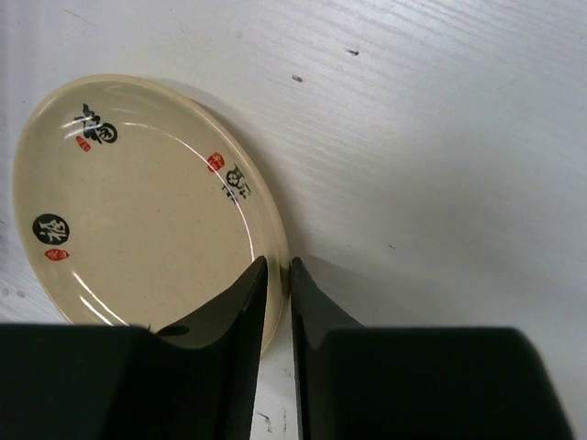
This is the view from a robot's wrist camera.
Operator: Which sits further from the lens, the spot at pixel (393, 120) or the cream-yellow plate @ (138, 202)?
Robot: The cream-yellow plate @ (138, 202), it's more distant.
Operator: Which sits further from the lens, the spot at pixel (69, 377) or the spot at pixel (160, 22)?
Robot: The spot at pixel (160, 22), it's more distant.
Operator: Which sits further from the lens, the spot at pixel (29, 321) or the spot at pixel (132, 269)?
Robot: The spot at pixel (29, 321), it's more distant.
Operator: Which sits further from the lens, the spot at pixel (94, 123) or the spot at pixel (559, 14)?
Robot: The spot at pixel (94, 123), it's more distant.
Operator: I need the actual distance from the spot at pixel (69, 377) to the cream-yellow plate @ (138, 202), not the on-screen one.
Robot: About 153mm.
